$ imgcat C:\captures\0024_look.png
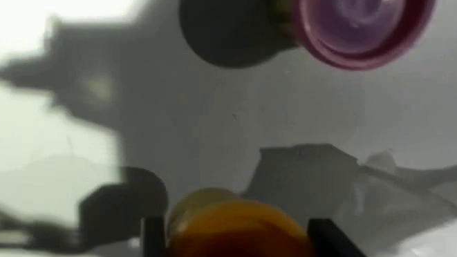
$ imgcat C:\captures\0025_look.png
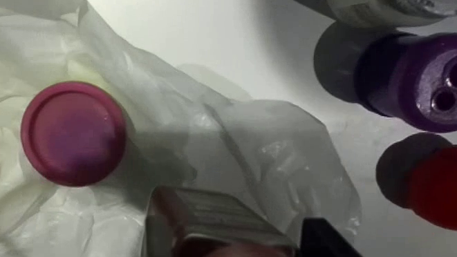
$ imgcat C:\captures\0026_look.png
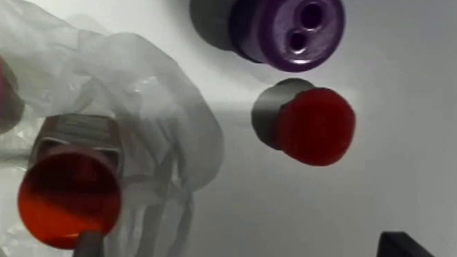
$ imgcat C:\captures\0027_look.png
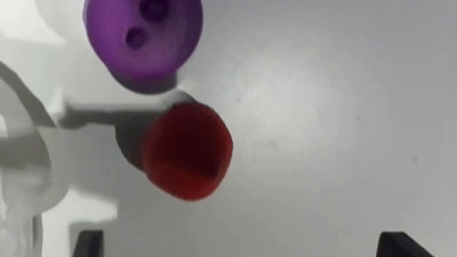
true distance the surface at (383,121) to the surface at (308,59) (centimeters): 5.7
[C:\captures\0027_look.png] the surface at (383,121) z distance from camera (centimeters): 29.6
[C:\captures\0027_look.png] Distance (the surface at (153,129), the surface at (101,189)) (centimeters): 5.2
